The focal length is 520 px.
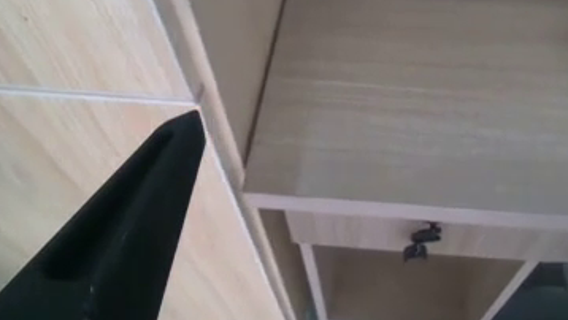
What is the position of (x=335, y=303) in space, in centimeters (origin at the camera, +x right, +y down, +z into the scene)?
(9.7, 26.9, 99.1)

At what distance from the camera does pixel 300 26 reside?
0.570m

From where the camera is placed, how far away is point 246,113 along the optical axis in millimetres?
490

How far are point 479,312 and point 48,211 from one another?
65.5cm

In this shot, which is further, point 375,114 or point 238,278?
point 238,278

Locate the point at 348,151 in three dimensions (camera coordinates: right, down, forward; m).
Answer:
(0.059, -0.007, 0.481)

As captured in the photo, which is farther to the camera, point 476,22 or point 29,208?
point 29,208

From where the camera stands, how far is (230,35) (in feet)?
1.378

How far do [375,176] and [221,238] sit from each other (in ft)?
0.697

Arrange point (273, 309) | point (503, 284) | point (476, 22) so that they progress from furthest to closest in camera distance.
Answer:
point (273, 309) → point (503, 284) → point (476, 22)

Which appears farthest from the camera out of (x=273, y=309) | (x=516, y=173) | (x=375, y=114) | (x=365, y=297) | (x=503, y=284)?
(x=365, y=297)

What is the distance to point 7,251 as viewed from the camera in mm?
762

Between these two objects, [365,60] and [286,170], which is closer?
[286,170]

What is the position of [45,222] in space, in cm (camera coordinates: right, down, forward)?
(-26.9, 7.1, 64.3)

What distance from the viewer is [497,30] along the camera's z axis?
21.48 inches

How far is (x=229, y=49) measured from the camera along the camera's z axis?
0.418m

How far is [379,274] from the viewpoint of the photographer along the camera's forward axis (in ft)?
3.313

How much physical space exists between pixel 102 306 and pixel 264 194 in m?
0.385

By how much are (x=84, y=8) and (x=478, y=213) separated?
33.3cm

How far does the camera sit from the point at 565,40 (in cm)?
53.1

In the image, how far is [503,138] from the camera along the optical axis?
18.59 inches

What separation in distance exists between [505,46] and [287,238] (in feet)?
1.239

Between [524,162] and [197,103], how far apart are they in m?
0.289
